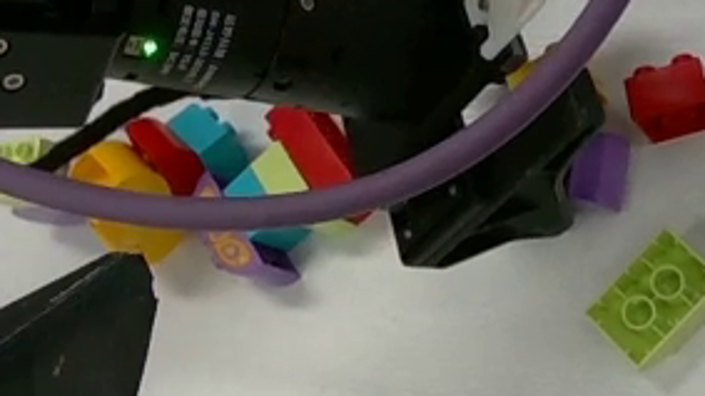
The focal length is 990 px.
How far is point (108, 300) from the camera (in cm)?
13.4
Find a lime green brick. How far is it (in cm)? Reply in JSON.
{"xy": [666, 292], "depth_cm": 38.1}
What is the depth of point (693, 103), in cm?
38.5
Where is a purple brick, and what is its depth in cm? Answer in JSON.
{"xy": [601, 168], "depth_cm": 41.0}
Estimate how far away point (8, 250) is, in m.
0.573
